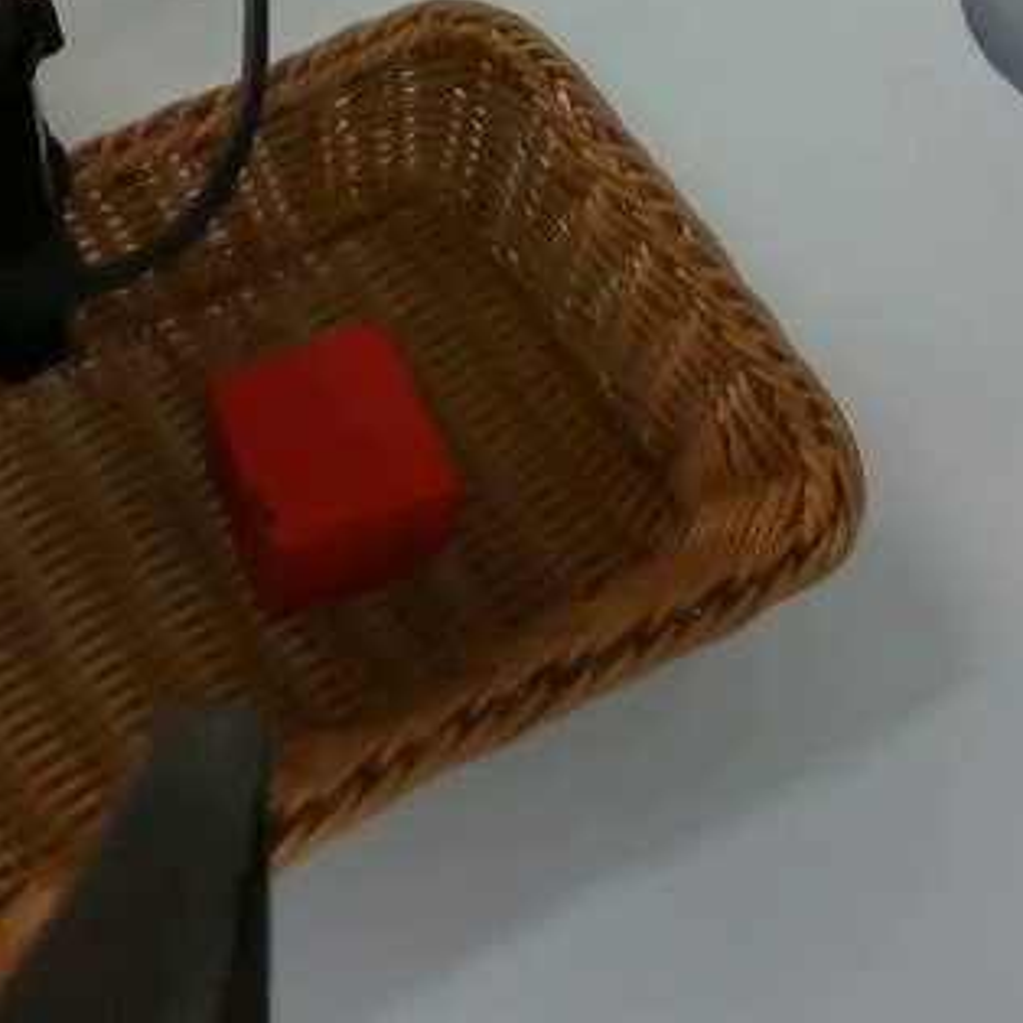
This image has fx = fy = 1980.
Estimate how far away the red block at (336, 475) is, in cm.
52.1
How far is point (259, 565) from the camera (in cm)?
49.7
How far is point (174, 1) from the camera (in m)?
0.626
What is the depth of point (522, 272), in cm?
57.0
